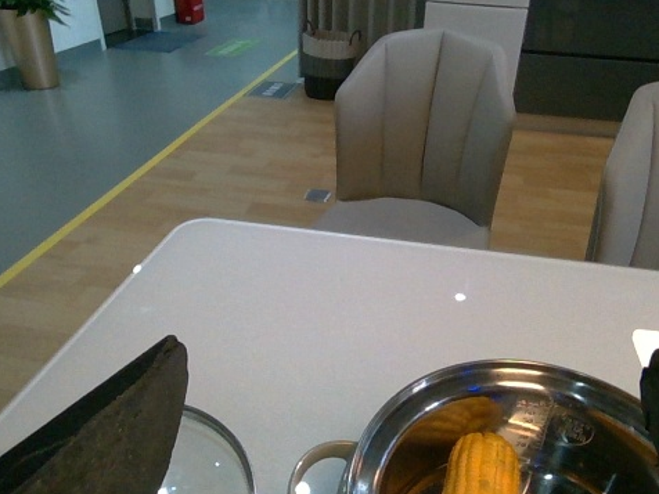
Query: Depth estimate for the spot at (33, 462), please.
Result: 7.0 centimetres
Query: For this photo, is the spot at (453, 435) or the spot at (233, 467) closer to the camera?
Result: the spot at (453, 435)
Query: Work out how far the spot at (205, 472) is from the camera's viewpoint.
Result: 49.2 centimetres
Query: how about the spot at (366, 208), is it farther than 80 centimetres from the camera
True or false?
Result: true
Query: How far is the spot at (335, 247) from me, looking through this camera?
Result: 81.9 centimetres
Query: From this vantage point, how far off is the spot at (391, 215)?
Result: 154.3 centimetres
